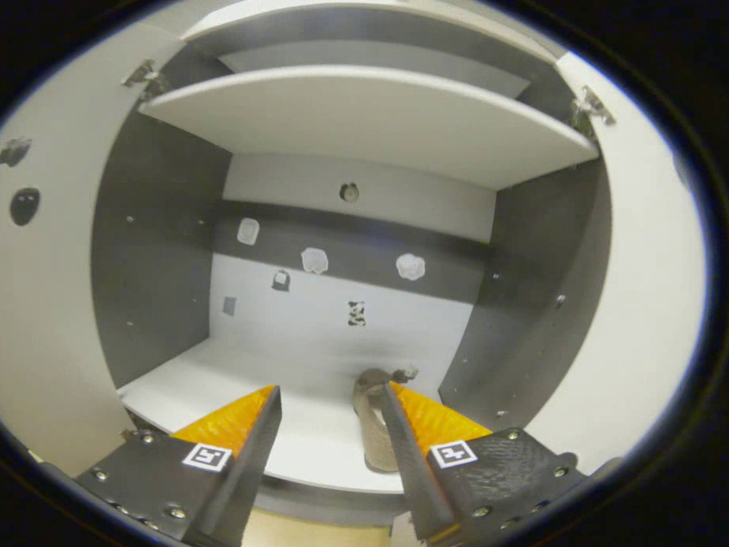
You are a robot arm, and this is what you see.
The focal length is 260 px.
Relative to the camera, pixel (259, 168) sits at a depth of 38.4 cm.
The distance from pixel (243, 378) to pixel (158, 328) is 17.5 cm.
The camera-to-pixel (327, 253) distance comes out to 41.3 cm.
